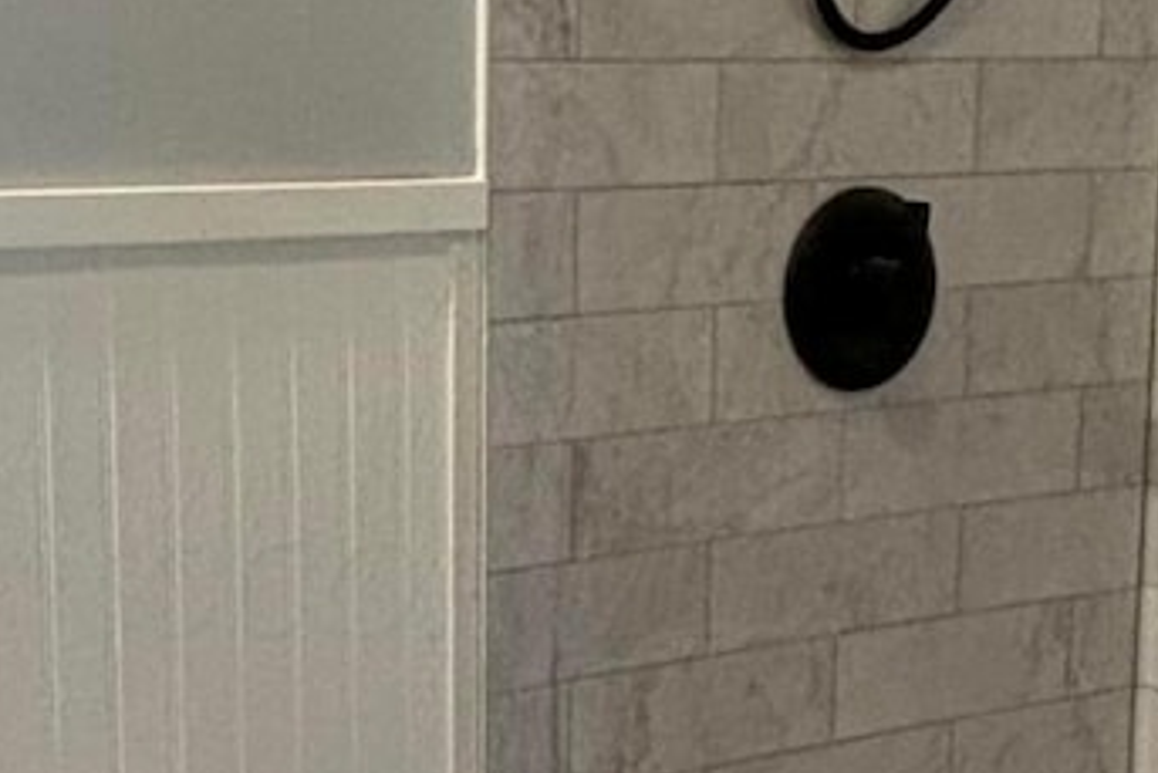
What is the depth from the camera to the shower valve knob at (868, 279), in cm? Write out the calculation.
Edge pixels: (859, 184), (858, 398)
Physical span parallel to the image plane ≈ 18.6 cm
Span in the image = √((859 − 858)² + (398 − 184)²) = 214 px
Focal length ≈ 2710 px
Depth = focal length × physical span / span in the image = 2710 × 18.6 / 214 = 235.5 cm
